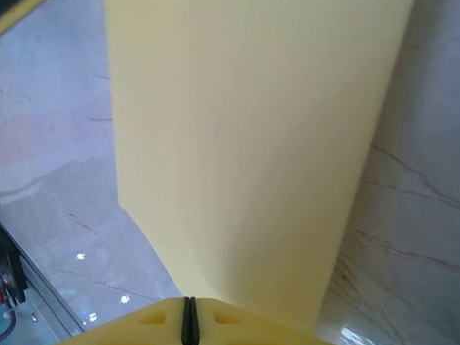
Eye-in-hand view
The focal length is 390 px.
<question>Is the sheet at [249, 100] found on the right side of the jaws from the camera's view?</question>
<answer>Yep.</answer>
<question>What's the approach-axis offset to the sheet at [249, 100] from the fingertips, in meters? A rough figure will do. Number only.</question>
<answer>0.02</answer>
